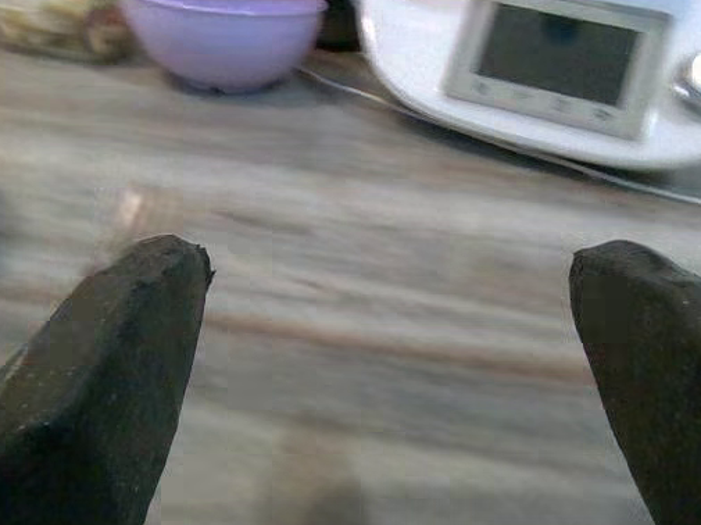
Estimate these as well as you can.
(1) From the camera, how far is the spot at pixel column 42, row 349? Tell me briefly.
Solution: Depth: 6.5 centimetres.
(2) When you look at this photo, can you tell me which of the two, the spot at pixel column 396, row 239 or the spot at pixel column 403, row 456, is positioned farther away from the camera that took it? Tell me briefly.
Solution: The farther one is the spot at pixel column 396, row 239.
(3) From the camera, how far is the spot at pixel column 562, row 10? Tell me briefly.
Solution: It's roughly 32.7 centimetres from the lens.
